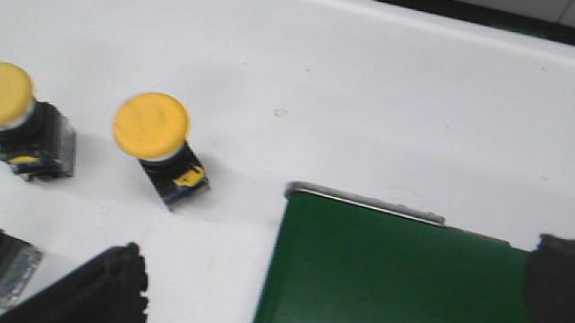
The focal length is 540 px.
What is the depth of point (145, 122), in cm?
27.7
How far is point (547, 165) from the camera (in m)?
0.36
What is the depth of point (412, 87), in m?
0.39
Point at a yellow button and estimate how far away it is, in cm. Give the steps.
Position in the image: (151, 125)
Edge pixels: (113, 126), (188, 126)
Apparent span = 188 − 113 = 75 px
Real span ≈ 3.7 cm
Depth = focal length × real span ÷ apparent span = 540 × 3.7 ÷ 75 = 26.6 cm
